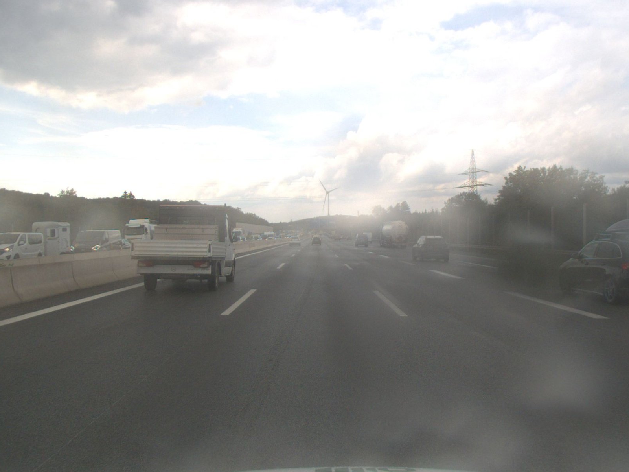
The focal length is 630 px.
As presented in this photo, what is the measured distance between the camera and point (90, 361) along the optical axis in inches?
301

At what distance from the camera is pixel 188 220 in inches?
684

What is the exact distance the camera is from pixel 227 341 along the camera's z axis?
9080 mm

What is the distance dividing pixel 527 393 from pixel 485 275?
19.7 metres

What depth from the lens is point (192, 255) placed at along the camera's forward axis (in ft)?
48.4

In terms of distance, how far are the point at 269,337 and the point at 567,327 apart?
5.00 metres

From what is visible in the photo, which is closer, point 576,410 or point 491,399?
point 576,410

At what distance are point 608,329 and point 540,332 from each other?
1.36 metres

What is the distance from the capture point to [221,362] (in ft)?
25.0

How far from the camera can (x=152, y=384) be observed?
6549 millimetres

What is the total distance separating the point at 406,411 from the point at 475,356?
9.23 ft

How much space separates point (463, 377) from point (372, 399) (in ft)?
4.79

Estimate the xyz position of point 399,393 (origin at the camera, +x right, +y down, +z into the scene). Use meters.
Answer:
(0.82, 1.44, 6.11)

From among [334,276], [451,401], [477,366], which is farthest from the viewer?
[334,276]

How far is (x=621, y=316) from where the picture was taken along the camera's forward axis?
12.1 metres

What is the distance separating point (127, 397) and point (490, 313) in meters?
8.37

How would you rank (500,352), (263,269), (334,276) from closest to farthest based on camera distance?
1. (500,352)
2. (334,276)
3. (263,269)

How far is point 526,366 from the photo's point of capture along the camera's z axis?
24.1ft

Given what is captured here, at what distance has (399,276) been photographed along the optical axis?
24178 mm

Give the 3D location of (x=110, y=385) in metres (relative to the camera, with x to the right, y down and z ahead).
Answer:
(-2.02, 1.41, 6.36)

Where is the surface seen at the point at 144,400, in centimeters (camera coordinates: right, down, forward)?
(-155, 143, 585)

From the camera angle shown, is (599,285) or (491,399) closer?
(491,399)

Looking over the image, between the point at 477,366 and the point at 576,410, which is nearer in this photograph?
the point at 576,410
